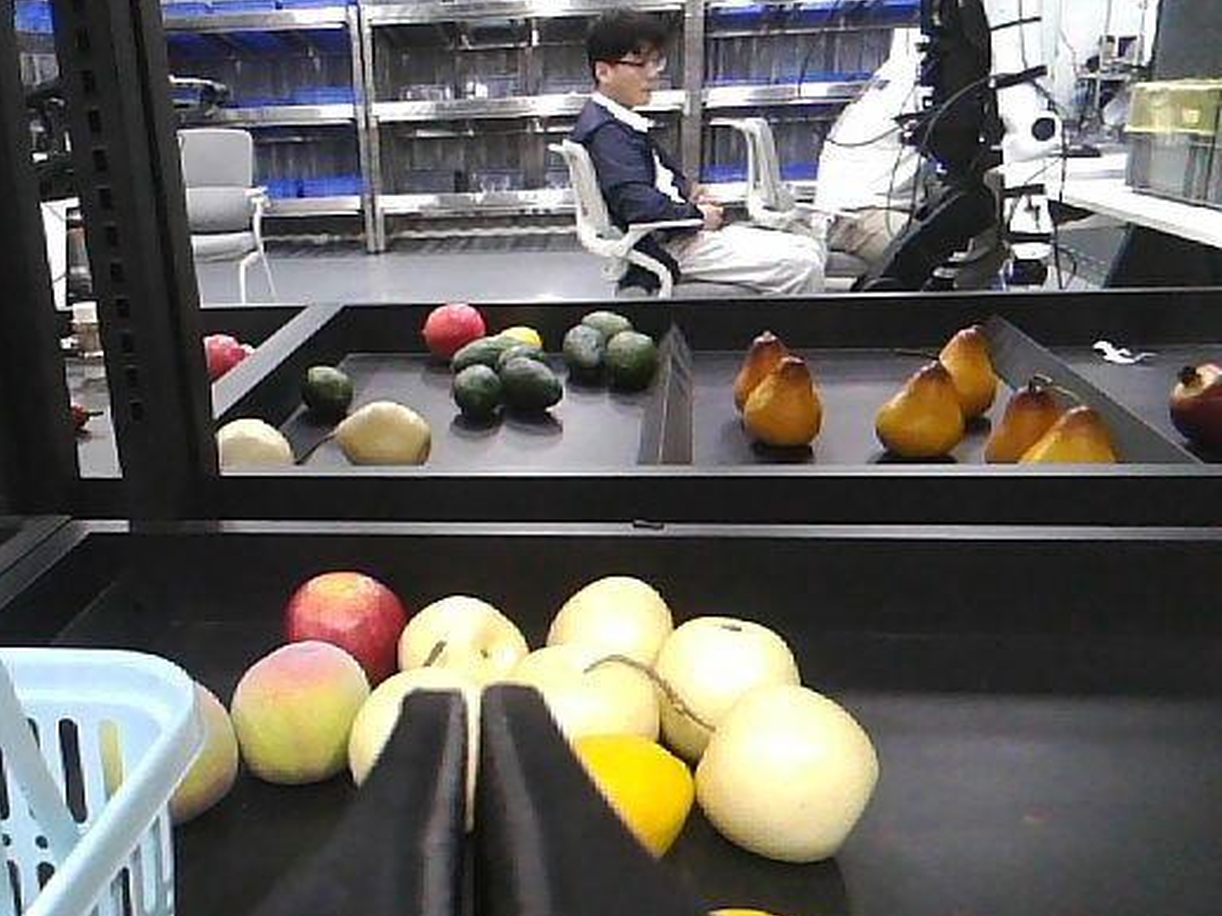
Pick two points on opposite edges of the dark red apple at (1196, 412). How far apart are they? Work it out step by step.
True size ≈ 7.0 cm
Opposite edges: (1196, 366), (1196, 441)
Size in the image = 441 − 366 = 75 px
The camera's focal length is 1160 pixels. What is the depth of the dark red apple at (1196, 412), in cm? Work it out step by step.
Depth = focal length × true size ÷ size in the image = 1160 × 7.0 ÷ 75 = 108.3 cm
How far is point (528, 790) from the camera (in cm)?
9.4
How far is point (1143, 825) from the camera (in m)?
0.578
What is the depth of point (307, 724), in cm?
61.9
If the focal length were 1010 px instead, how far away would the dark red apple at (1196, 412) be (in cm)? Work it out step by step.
Depth = focal length × true size ÷ size in the image = 1010 × 7.0 ÷ 75 = 94.3 cm
